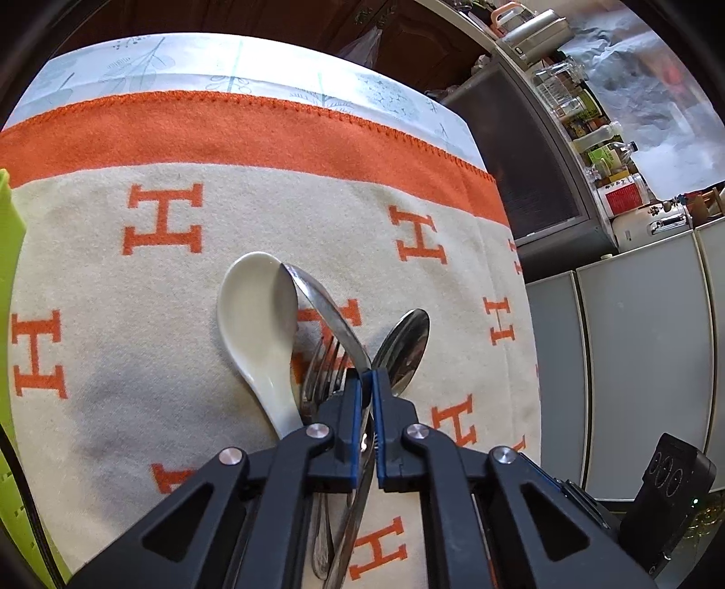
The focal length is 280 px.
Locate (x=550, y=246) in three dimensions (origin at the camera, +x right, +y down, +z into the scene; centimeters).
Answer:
(43.5, -14.0, 51.9)

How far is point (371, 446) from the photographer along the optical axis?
0.147 meters

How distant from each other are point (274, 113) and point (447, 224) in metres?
0.174

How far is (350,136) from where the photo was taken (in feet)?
0.643

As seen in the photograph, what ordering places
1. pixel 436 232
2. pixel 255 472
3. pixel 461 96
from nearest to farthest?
pixel 255 472 → pixel 436 232 → pixel 461 96

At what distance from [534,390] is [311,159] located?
12.58 inches

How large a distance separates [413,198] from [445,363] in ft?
0.441

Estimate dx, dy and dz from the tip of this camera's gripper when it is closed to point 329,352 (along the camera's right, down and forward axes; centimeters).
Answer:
(-1.6, -1.1, 1.3)

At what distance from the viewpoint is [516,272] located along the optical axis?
0.284m

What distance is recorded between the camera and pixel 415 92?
0.285 metres

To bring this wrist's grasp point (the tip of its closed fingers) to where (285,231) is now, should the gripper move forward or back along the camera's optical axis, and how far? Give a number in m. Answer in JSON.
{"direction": "forward", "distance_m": 0.024}

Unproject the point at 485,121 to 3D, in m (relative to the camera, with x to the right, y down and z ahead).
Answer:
(0.361, -0.540, 0.617)

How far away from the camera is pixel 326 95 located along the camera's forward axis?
202 mm

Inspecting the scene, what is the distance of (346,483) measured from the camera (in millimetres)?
66

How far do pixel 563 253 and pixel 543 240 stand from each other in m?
0.060

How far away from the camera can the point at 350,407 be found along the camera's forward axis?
3.71 inches

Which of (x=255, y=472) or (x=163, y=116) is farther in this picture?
(x=163, y=116)

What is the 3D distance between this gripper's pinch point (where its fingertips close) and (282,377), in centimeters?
3.9

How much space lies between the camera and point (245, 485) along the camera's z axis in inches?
2.40

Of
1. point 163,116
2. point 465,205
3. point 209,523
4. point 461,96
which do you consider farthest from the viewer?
point 461,96

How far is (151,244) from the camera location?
0.370 ft

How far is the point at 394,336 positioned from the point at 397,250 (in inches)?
2.89

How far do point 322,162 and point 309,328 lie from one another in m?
0.118

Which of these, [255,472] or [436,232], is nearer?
[255,472]

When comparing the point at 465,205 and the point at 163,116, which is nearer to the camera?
the point at 163,116

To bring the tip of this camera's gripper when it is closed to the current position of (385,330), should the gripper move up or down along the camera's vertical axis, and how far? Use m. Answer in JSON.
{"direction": "up", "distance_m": 0.020}

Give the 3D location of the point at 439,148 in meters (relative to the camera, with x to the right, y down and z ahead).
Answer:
(0.090, -0.182, 0.272)
